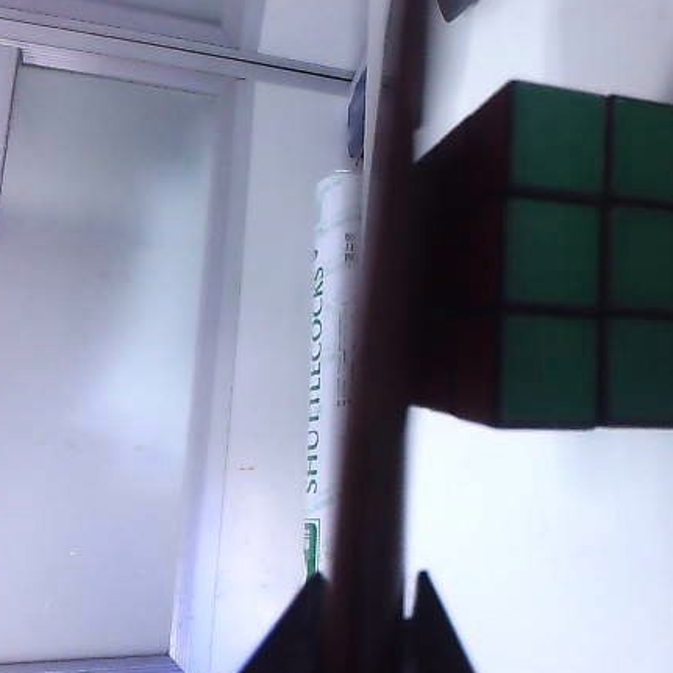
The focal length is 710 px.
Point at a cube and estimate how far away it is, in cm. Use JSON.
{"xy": [605, 280], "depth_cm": 12.0}
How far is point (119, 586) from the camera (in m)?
0.630
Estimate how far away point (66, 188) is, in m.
0.665
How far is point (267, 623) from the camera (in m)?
0.642
